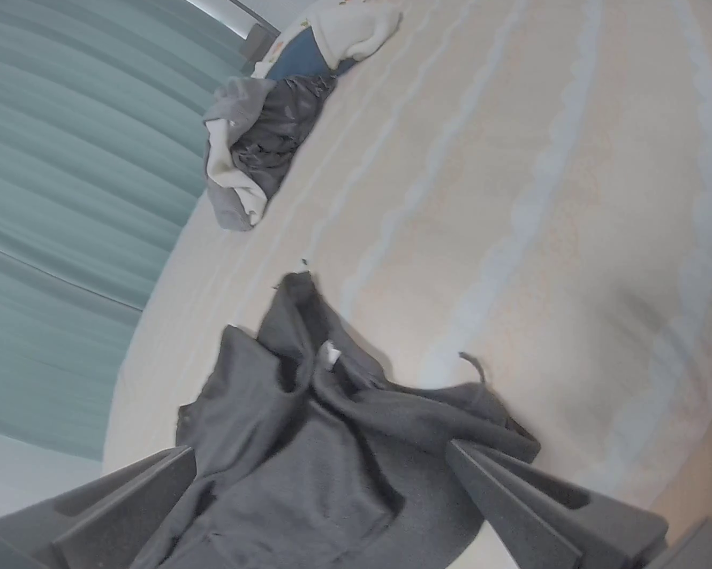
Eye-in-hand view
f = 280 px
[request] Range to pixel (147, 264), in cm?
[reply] 135.9 centimeters
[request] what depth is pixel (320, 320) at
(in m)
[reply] 0.178 meters
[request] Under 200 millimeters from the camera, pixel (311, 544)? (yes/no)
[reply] Yes
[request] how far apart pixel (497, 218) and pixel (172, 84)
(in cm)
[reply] 176.2 centimeters
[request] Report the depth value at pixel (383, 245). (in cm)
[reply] 17.7 centimeters
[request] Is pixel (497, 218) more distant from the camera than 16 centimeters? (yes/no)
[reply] No
